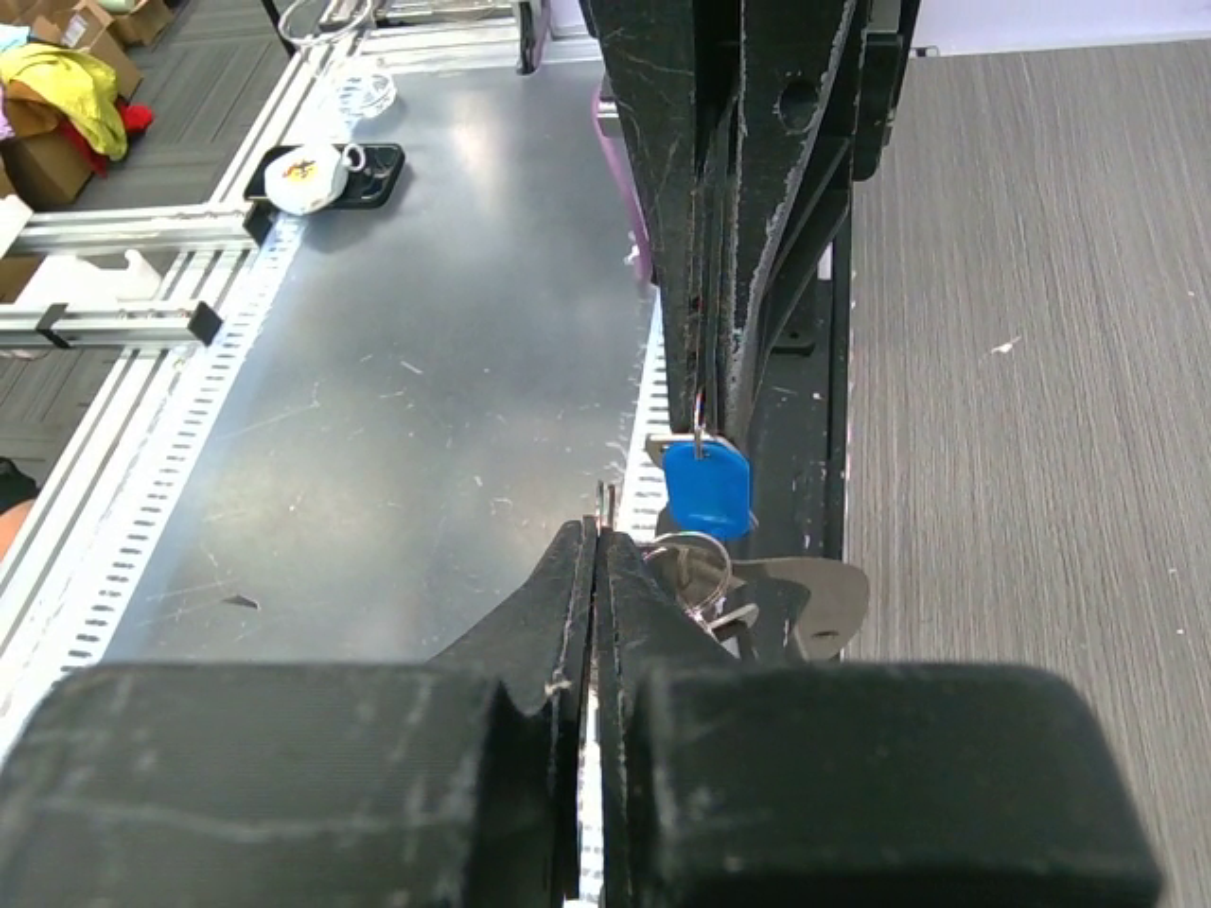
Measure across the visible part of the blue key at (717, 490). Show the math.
True size ≈ 2.0 cm
Edge pixels: (668, 490), (750, 490)
Size in the image = 750 - 668 = 82 px
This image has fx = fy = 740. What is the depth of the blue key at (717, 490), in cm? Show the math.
Depth = focal length * true size / size in the image = 740 * 2.0 / 82 = 18.0 cm
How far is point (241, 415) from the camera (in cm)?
57.5
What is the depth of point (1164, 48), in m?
0.597
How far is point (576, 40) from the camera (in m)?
0.744
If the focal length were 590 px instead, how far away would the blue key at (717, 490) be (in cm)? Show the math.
Depth = focal length * true size / size in the image = 590 * 2.0 / 82 = 14.4 cm
